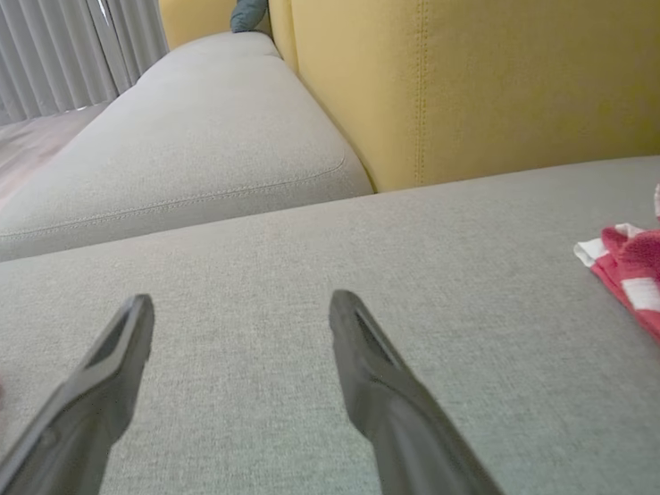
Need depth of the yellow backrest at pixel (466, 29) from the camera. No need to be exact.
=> 46 cm.
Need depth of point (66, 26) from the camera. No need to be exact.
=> 303 cm.
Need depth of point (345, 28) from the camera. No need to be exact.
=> 69 cm.
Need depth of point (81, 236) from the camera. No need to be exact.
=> 53 cm.
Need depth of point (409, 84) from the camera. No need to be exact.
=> 50 cm.
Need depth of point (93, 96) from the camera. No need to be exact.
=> 330 cm.
